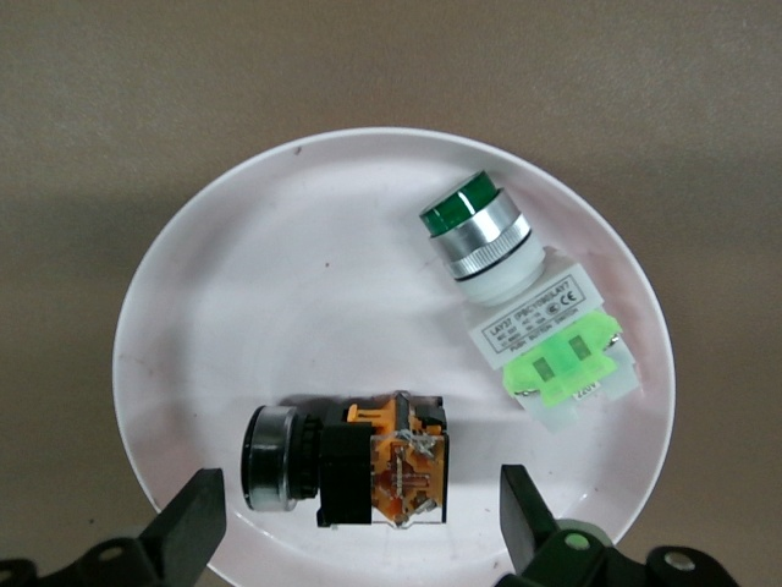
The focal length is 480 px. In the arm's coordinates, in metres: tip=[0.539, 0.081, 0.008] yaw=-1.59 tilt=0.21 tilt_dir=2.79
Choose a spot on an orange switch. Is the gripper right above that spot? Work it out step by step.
Orange switch: pixel (353, 462)
Spot straight below the gripper: (365, 477)
Gap right in the image ≈ -0.002 m
Gap up in the image ≈ 0.013 m
Image right, in the arm's axes = (cos(yaw), sin(yaw)) = (cos(-1.59), sin(-1.59)) = (-0.019, -1.000)
Image up, in the arm's axes = (-sin(yaw), cos(yaw)) = (1.000, -0.019)
Move = gap right * image right + gap up * image up = -0.002 * (-0.019, -1.000) + 0.013 * (1.000, -0.019) = (0.013, 0.002) m
New position = tip + move = (0.539, 0.081) + (0.013, 0.002) = (0.552, 0.083) m
Length of the move = sqrt(0.013^2 + 0.002^2) = 0.013 m
Lined up (within 0.02 m)? 0.013 < 0.02, so yes
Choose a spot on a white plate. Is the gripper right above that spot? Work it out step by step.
White plate: pixel (280, 268)
Spot straight below the gripper: (365, 477)
Gap right in the image ≈ -0.029 m
Gap up in the image ≈ 0.070 m
Image right, in the arm's axes = (cos(yaw), sin(yaw)) = (cos(-1.59), sin(-1.59)) = (-0.019, -1.000)
Image up, in the arm's axes = (-sin(yaw), cos(yaw)) = (1.000, -0.019)
Move = gap right * image right + gap up * image up = -0.029 * (-0.019, -1.000) + 0.070 * (1.000, -0.019) = (0.071, 0.028) m
New position = tip + move = (0.539, 0.081) + (0.071, 0.028) = (0.610, 0.109) m
Length of the move = sqrt(0.071^2 + 0.028^2) = 0.076 m
Lined up (within 0.02 m)? 0.076 >= 0.02, so no
